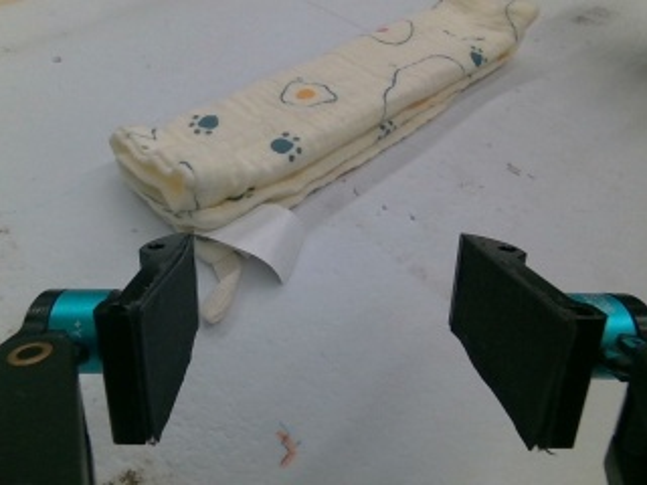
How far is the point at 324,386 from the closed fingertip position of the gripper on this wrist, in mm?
63

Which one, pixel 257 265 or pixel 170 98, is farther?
pixel 170 98

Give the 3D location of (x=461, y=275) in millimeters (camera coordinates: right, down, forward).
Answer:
(31, 8, 104)

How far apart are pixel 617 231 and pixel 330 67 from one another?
0.559 feet

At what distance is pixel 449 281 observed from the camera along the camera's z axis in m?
0.196

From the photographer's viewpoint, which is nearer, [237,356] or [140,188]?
[237,356]

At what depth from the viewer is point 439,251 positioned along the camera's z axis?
0.675ft

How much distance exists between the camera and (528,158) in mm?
258

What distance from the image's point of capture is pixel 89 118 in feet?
0.762

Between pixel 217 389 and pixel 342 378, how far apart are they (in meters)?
0.045

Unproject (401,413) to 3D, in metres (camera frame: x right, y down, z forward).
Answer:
(0.027, 0.060, 0.156)

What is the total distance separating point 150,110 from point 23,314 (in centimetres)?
13.5

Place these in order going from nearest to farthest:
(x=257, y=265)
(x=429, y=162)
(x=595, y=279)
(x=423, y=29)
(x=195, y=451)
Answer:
(x=195, y=451), (x=257, y=265), (x=595, y=279), (x=429, y=162), (x=423, y=29)

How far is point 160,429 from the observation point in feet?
0.244

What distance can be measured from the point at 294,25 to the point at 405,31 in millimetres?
87

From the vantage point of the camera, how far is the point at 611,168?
0.858 ft

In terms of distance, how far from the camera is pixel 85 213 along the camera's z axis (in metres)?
0.191

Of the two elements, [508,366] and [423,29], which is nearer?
[508,366]

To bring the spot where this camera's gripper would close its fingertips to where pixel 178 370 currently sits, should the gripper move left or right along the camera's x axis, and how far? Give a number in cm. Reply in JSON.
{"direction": "left", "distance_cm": 2.8}

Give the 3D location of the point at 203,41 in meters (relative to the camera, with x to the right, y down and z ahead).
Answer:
(-0.084, -0.140, 0.297)

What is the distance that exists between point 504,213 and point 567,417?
166 mm

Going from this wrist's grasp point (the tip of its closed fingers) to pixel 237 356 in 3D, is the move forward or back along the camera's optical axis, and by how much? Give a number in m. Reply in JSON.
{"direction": "forward", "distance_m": 0.046}

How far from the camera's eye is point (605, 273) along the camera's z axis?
0.692 ft

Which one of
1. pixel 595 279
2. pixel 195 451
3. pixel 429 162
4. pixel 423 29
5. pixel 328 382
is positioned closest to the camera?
pixel 195 451

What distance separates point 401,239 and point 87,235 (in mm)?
141

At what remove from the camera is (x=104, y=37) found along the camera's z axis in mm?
286

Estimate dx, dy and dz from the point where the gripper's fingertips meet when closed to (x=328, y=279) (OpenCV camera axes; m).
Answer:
(0.003, 0.008, 0.073)
